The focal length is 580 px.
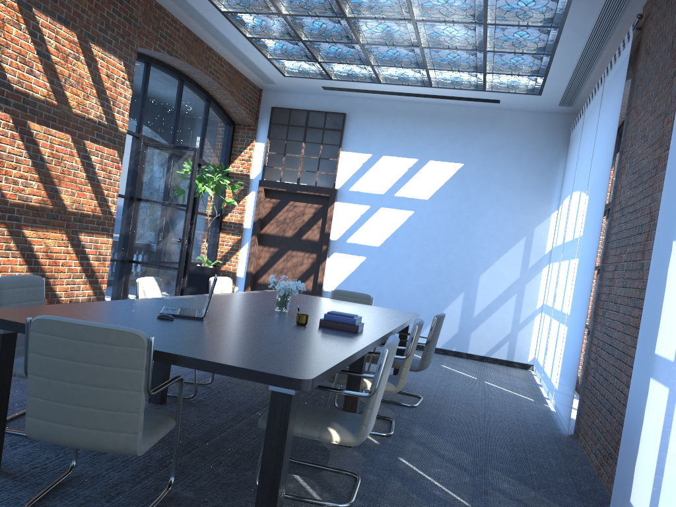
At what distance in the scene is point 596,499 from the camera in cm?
386

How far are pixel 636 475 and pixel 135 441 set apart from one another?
2617mm

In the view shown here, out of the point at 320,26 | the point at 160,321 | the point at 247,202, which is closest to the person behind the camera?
the point at 160,321

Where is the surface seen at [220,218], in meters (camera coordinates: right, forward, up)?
(-2.06, 10.24, 1.02)

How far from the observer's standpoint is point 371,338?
13.2 feet

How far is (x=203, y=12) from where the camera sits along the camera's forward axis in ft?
23.2

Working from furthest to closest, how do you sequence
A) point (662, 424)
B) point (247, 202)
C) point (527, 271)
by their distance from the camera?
point (247, 202), point (527, 271), point (662, 424)

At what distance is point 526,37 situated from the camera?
6.45 metres

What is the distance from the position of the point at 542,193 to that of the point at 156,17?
6018 millimetres

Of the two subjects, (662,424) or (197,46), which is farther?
(197,46)

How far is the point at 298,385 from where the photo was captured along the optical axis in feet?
8.07

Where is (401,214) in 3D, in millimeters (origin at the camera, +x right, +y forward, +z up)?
(1036, 9609, 1029)

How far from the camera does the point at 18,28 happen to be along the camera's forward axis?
5.04 meters

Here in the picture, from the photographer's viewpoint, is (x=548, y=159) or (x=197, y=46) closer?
(x=197, y=46)

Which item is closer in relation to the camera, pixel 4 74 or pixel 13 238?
pixel 4 74

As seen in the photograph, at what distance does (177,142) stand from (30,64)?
137 inches

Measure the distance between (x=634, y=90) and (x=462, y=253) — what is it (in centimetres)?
441

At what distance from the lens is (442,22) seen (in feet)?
20.8

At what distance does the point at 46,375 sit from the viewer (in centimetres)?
248

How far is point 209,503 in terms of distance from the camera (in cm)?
299

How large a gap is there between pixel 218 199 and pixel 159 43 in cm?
347

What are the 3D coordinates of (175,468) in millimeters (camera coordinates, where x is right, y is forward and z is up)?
(-851, 3073, -1006)

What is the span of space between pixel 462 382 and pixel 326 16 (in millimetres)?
4638
